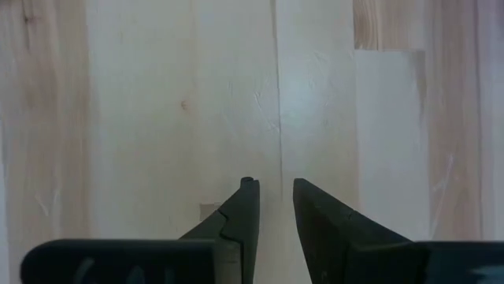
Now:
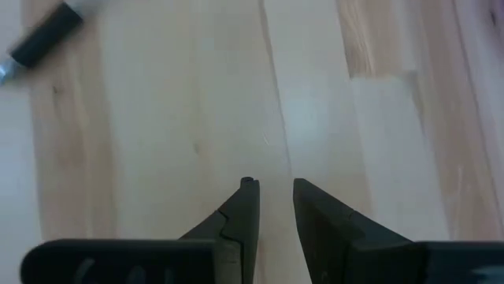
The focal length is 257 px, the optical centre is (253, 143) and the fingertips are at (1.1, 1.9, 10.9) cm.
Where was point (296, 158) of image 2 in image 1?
[288, 133]
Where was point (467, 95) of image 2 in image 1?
[471, 83]
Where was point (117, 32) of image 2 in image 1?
out of view
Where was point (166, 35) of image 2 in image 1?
out of view
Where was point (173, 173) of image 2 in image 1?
[156, 133]
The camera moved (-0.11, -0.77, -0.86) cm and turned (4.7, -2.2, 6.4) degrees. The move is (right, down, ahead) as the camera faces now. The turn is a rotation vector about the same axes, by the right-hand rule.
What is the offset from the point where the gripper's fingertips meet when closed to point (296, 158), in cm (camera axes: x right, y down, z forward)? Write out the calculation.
Same point in image 1: (288, 133)
Lens distortion: small
Without the rotation = (288, 133) rotated by (-4.7, 2.2, -6.4) degrees = (298, 150)
Shift in y = 150 - 158 = -8 px, too small to triangulate
Depth by eye ≈ 14.4 cm
Right of the camera = (x - centre x) × depth / focal length = (296 - 253) × 14.4 / 257 = 2.4 cm
Down from the camera = (y - centre y) × depth / focal length = (158 - 143) × 14.4 / 257 = 0.8 cm
From the fingertips = (right, down, depth) - fingertips = (2.4, 0.8, 14.4) - (1.1, 1.9, 10.9) = (1.3, -1.1, 3.5) cm
Between the fingers? no
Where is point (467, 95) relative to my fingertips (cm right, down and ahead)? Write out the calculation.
Same point in image 1: (471, 83)
Lens distortion: small
Without the rotation = (471, 83) rotated by (-4.7, 2.2, -6.4) degrees = (477, 79)
Shift in y = 79 - 95 = -16 px
Pixels from centre = 79 - 143 = -64 px
Depth = (focal length × move down - pixels from centre × move ahead) / shift = (257 × (-0.77) - (-64) × (-0.86)) / (-16) = (-197.89 - 55.04) / (-16) = -252.93 / (-16) = 15.8 cm
Right of the camera ≈ 13.4 cm
Down from the camera ≈ -3.0 cm
From the fingertips = (right, down, depth) - fingertips = (13.4, -3.0, 15.8) - (1.1, 1.9, 10.9) = (12.3, -4.9, 4.9) cm
Between the fingers? no
